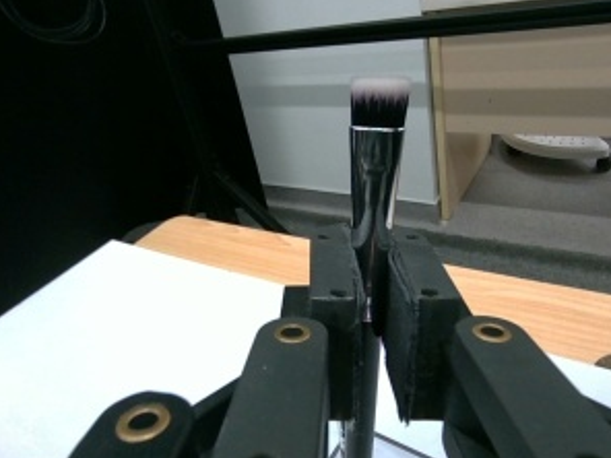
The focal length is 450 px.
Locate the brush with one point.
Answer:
(370, 174)

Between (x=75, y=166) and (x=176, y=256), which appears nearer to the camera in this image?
(x=176, y=256)

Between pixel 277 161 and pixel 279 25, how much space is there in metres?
0.50

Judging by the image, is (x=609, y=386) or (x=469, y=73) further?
(x=469, y=73)

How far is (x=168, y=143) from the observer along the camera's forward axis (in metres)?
1.53

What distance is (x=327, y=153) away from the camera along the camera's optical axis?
1577mm

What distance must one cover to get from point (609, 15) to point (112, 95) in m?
1.25

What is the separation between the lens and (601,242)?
1.25m

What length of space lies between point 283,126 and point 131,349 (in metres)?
1.31

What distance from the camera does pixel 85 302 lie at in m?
0.46

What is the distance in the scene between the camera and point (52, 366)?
15.42 inches

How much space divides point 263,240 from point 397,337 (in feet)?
1.47

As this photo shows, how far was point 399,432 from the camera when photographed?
0.26 m

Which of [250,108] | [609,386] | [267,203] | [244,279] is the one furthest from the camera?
[267,203]

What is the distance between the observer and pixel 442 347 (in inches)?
3.03

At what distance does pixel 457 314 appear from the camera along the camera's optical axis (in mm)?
76

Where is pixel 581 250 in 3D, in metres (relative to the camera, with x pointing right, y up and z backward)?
(0.786, -0.062, -1.238)

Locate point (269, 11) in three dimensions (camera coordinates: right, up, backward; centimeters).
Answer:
(-10.7, 65.8, -136.5)
